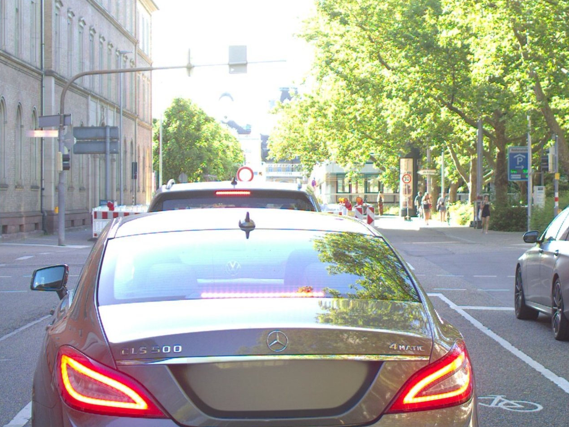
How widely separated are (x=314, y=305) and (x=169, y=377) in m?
0.82

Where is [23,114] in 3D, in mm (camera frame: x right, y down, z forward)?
(-8483, -3191, 50281)

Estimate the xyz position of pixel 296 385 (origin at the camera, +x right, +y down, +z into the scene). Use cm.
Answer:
(4, 64, 575)

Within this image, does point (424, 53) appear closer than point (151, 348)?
No

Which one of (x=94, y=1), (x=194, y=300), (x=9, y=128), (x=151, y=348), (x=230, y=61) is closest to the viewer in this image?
(x=151, y=348)

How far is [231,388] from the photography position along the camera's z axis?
570 cm

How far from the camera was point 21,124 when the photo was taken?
5013 centimetres

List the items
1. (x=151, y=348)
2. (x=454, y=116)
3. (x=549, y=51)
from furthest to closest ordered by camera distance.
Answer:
(x=454, y=116) → (x=549, y=51) → (x=151, y=348)

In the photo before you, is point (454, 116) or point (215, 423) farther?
point (454, 116)

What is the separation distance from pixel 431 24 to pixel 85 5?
48.5 ft

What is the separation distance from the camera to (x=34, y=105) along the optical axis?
2069 inches

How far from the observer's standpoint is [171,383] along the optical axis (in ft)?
18.7

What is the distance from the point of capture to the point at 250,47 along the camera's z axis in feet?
157

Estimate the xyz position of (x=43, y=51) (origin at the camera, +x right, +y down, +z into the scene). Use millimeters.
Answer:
(-8405, -5626, 53880)

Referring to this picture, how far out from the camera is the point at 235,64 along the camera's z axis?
157 ft

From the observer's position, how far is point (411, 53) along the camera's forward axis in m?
68.0

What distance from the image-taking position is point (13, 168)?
4492 cm

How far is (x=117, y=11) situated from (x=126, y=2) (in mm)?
4291

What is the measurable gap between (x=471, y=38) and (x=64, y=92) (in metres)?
15.0

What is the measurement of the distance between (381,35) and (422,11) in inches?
237

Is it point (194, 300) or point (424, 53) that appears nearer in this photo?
point (194, 300)

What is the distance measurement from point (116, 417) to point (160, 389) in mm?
204

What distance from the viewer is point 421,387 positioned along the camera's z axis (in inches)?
229
